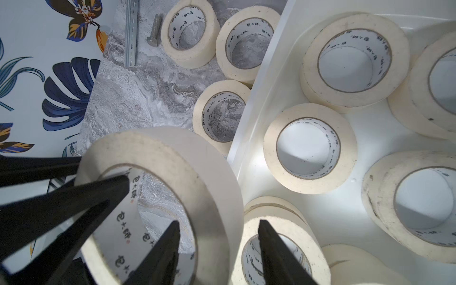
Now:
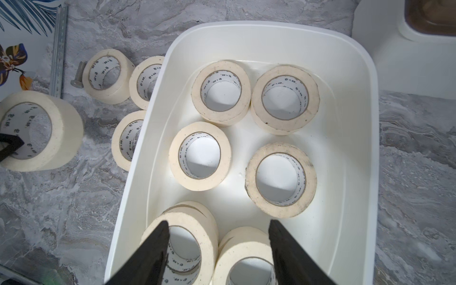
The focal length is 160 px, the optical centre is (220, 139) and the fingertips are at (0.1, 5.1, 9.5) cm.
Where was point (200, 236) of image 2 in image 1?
[313, 256]
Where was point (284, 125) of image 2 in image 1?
out of view
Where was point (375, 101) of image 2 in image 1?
out of view
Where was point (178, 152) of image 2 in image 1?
[276, 140]
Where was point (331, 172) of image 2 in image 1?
out of view
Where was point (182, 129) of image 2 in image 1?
[285, 110]
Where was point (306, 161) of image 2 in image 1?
out of view
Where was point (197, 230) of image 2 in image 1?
[309, 247]
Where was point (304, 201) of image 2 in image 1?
out of view
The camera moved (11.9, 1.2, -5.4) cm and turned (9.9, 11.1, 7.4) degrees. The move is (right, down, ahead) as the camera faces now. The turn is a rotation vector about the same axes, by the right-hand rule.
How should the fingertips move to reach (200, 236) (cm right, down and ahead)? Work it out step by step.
In image 1: (313, 256)
Lens distortion: small
Corrected for the turn = (313, 256) rotated by (-9.9, -11.1, -7.4) degrees = (301, 277)
Parallax in x = 301 - 200 = 101 px
Pixels from centre = 301 - 220 = 81 px
Depth = (focal length * move right - pixels from centre * move ahead) / parallax = (160 * 11.9 - 81 * (-5.4)) / 101 = (1904 - (-437.4)) / 101 = 2341.4 / 101 = 23.2 cm
Right of the camera ≈ -2.9 cm
Down from the camera ≈ 13.2 cm
Offset = (right, down, depth) - fingertips = (-2.9, 13.2, 23.2) - (0.1, 5.1, 9.5) = (-3.0, 8.1, 13.7) cm
Between the fingers? no
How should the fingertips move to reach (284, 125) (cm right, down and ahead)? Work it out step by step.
In image 1: out of view, so can't triangulate
Depth ≈ 28.1 cm
Right of the camera ≈ 11.3 cm
Down from the camera ≈ -2.3 cm
Offset = (right, down, depth) - fingertips = (11.3, -2.3, 28.1) - (0.1, 5.1, 9.5) = (11.2, -7.4, 18.6) cm
Between the fingers? no
